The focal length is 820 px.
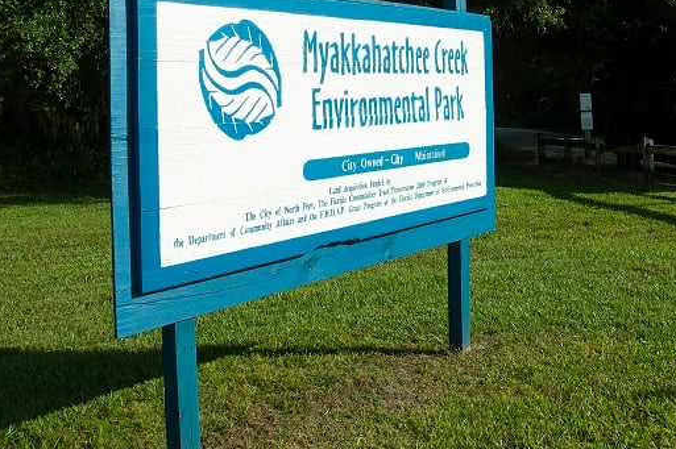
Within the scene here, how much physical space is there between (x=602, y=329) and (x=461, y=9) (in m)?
2.38

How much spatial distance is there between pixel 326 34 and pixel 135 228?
1464mm

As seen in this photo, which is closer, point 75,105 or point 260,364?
point 260,364

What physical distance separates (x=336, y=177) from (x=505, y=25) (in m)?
13.0

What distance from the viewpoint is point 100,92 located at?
672 inches

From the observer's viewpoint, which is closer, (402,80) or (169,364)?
(169,364)

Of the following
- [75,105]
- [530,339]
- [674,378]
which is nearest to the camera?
[674,378]

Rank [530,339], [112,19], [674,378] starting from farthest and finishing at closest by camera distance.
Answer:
[530,339], [674,378], [112,19]

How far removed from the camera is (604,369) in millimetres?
4851

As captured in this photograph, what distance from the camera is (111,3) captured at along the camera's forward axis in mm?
3142

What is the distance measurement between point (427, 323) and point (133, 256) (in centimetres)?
310

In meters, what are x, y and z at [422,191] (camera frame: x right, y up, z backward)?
(0.52, 0.21, -4.94)

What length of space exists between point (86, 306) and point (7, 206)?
7892 millimetres

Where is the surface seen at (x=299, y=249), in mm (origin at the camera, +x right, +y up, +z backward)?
(-175, -108, -4088)

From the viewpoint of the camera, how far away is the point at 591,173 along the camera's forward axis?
595 inches

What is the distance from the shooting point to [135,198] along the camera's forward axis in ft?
10.9

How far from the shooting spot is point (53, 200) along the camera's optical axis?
48.5 ft

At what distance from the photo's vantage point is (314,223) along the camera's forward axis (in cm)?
416

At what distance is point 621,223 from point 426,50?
5.71 m

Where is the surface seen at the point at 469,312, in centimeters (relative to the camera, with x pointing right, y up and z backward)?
(90, -58, -561)

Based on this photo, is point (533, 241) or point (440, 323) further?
point (533, 241)

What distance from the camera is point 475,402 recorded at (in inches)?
179

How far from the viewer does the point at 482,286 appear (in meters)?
7.06
